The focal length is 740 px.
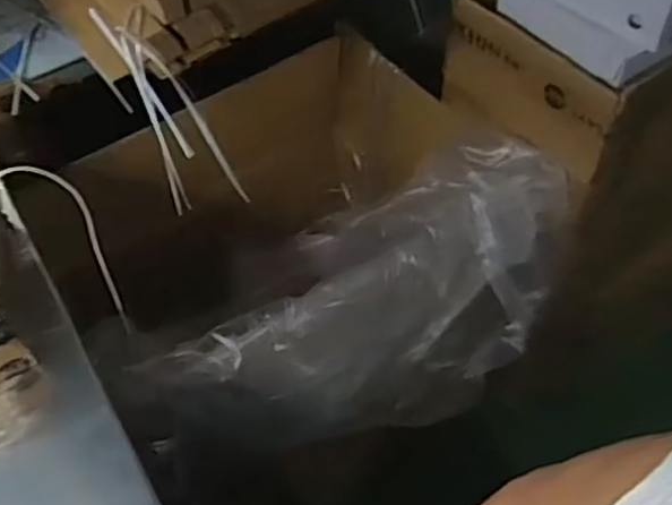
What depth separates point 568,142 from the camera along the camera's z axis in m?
0.94

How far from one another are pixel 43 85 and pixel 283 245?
23.13 inches

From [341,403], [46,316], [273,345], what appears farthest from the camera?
[341,403]

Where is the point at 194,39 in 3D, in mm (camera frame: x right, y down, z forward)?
(-193, -289, 969)

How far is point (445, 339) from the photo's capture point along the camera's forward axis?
43.15 inches

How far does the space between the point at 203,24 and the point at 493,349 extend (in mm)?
610

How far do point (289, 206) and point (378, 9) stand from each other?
1.949 ft

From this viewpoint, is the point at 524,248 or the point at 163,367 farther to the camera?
the point at 524,248

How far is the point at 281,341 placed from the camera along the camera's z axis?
92.9 cm

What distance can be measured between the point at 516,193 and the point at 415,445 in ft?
1.38

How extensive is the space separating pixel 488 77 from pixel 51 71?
639mm

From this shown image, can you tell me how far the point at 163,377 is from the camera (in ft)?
2.87

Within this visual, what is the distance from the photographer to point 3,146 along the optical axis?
3.445 ft

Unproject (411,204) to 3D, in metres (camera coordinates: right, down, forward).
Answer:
(0.106, -0.070, 1.055)

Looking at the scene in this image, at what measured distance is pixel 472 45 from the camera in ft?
3.30

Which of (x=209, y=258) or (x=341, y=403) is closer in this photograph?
(x=341, y=403)

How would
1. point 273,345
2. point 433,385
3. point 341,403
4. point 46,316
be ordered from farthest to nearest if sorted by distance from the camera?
point 433,385 → point 341,403 → point 273,345 → point 46,316

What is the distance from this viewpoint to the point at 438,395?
44.91 inches

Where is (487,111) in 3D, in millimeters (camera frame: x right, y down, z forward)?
(214, -201, 1045)

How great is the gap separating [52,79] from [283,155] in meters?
0.45

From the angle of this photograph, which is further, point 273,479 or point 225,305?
point 225,305

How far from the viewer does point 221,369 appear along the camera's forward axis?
89.0 centimetres

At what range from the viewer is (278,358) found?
99.6cm
